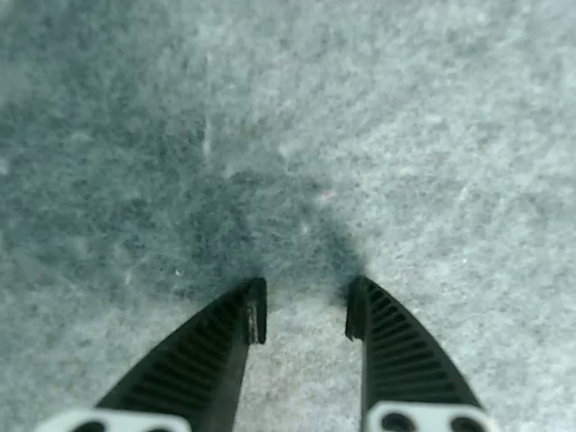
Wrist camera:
camera to the spot at pixel (x=562, y=131) distance pls
Measure in cm. Digits only. -> 10.9
Can you measure the spot at pixel (x=39, y=22) to the spot at pixel (x=175, y=372) in cm? Digits only. -> 9.5
What's the z-distance of the spot at pixel (x=528, y=198) from the camera in cm? Digits only. -> 11.4
What's the z-distance of the spot at pixel (x=458, y=25) from the camera in cm? Digits only. -> 10.3
